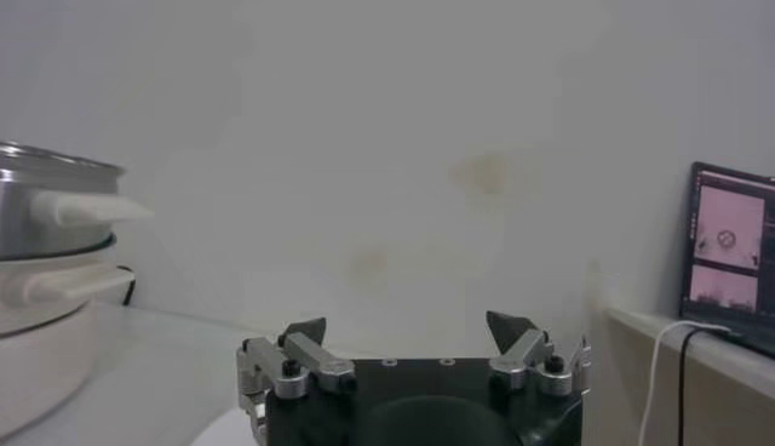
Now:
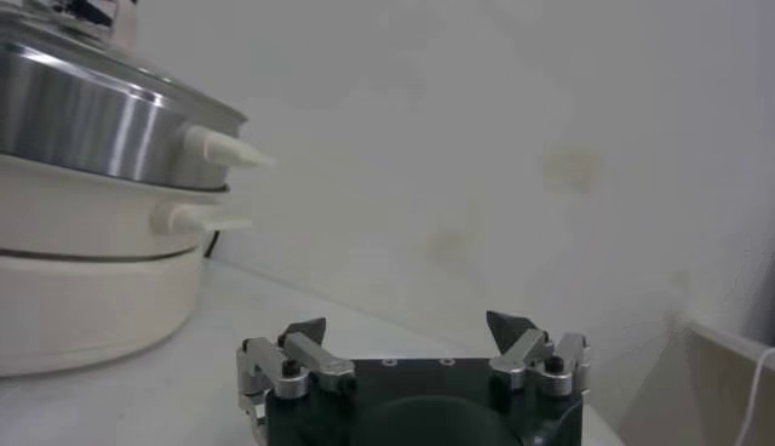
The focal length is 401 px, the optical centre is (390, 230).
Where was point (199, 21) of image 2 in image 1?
[90, 63]
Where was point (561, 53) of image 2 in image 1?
[457, 65]
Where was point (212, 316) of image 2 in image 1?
[120, 371]
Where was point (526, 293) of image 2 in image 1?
[452, 300]
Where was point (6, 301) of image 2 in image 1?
out of view
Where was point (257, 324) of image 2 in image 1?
[171, 371]
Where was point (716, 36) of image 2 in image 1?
[596, 38]
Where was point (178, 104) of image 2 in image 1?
[26, 175]
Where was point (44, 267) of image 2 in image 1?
out of view
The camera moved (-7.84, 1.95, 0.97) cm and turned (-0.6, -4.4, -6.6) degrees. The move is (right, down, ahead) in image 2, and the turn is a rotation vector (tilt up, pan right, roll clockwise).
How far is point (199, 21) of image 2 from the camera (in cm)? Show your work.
Match in image 1: (90, 63)
Lens distortion: small
Corrected for the turn = (90, 63) rotated by (0.6, 4.4, 6.6) degrees = (154, 36)
Parallax in x = 154 - 199 = -45 px
Pixels from centre = 154 - 390 = -236 px
Depth = (focal length · move right - pixels from centre · move ahead) / parallax = (401 · (-7.84) - (-236) · 0.97) / (-45) = (-3143.84 - (-228.92)) / (-45) = -2914.92 / (-45) = 64.8 cm
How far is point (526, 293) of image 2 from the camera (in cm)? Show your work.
Match in image 1: (452, 300)
Lens distortion: small
Corrected for the turn = (452, 300) rotated by (0.6, 4.4, 6.6) degrees = (475, 305)
Parallax in x = 475 - 526 = -51 px
Pixels from centre = 475 - 390 = 85 px
Depth = (focal length · move right - pixels from centre · move ahead) / parallax = (401 · (-7.84) - 85 · 0.97) / (-51) = (-3143.84 - 82.45) / (-51) = -3226.29 / (-51) = 63.3 cm
